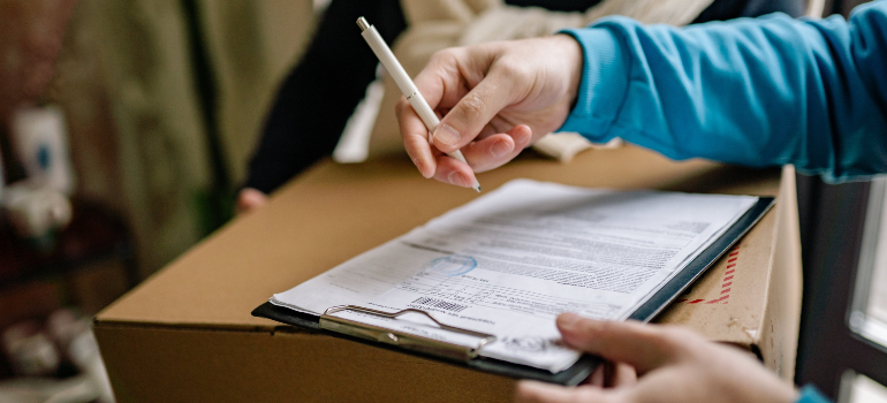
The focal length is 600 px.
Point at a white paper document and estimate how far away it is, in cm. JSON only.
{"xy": [527, 266], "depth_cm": 40.4}
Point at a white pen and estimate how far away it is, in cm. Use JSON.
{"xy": [406, 84], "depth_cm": 44.9}
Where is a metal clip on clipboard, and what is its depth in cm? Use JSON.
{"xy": [403, 337], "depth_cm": 32.6}
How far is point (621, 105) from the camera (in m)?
0.541
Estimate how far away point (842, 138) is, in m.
0.523
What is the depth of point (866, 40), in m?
0.510
